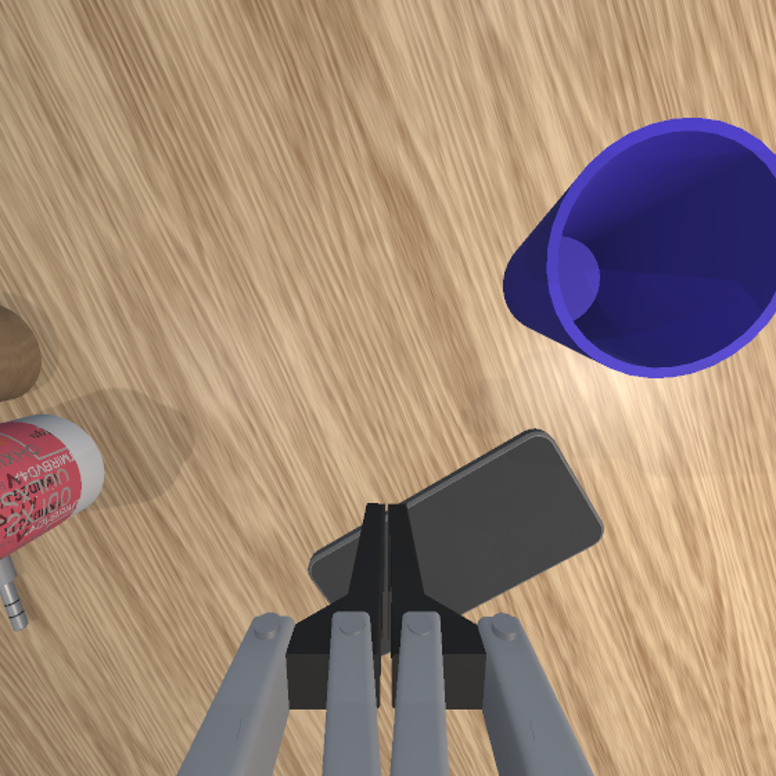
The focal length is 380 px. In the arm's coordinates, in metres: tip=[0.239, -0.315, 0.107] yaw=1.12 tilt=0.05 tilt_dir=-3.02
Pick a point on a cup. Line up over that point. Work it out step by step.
Cup: at (656, 251)
Going straight down, the gripper lands at: (391, 437)
Gap right in the picture ~ 0.099 m
Gap up in the picture ~ 0.085 m
Picture right, in the arm's axes = (cos(yaw), sin(yaw)) = (cos(1.12), sin(1.12)) = (0.436, 0.900)
Picture up, in the arm's axes = (-sin(yaw), cos(yaw)) = (-0.900, 0.436)
Move = gap right * picture right + gap up * picture up = 0.099 * (0.436, 0.900) + 0.085 * (-0.900, 0.436) = (-0.033, 0.126) m
New position = tip + move = (0.239, -0.315) + (-0.033, 0.126) = (0.206, -0.189) m
Distance to move = sqrt((-0.033)**2 + 0.126**2) = 0.130 m
Lined up before the move (within 0.02 m)? 0.130 >= 0.02, so no
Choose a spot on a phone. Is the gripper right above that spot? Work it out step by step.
Phone: at (482, 527)
Going straight down, the gripper lands at: (391, 437)
Gap right in the picture ~ 0.047 m
Gap up in the picture ~ -0.045 m
Picture right, in the arm's axes = (cos(yaw), sin(yaw)) = (cos(1.12), sin(1.12)) = (0.436, 0.900)
Picture up, in the arm's axes = (-sin(yaw), cos(yaw)) = (-0.900, 0.436)
Move = gap right * picture right + gap up * picture up = 0.047 * (0.436, 0.900) + (-0.045) * (-0.900, 0.436) = (0.061, 0.023) m
New position = tip + move = (0.239, -0.315) + (0.061, 0.023) = (0.300, -0.292) m
Distance to move = sqrt(0.061**2 + 0.023**2) = 0.065 m
Lined up (within 0.02 m)? 0.065 >= 0.02, so no
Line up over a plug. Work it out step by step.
Plug: at (11, 595)
Going straight down, the gripper lands at: (391, 437)
Gap right in the picture ~ -0.210 m
Gap up in the picture ~ -0.092 m
Picture right, in the arm's axes = (cos(yaw), sin(yaw)) = (cos(1.12), sin(1.12)) = (0.436, 0.900)
Picture up, in the arm's axes = (-sin(yaw), cos(yaw)) = (-0.900, 0.436)
Move = gap right * picture right + gap up * picture up = -0.210 * (0.436, 0.900) + (-0.092) * (-0.900, 0.436) = (-0.009, -0.229) m
New position = tip + move = (0.239, -0.315) + (-0.009, -0.229) = (0.230, -0.544) m
Distance to move = sqrt((-0.009)**2 + (-0.229)**2) = 0.229 m
Lined up before the move (within 0.02 m)? 0.229 >= 0.02, so no
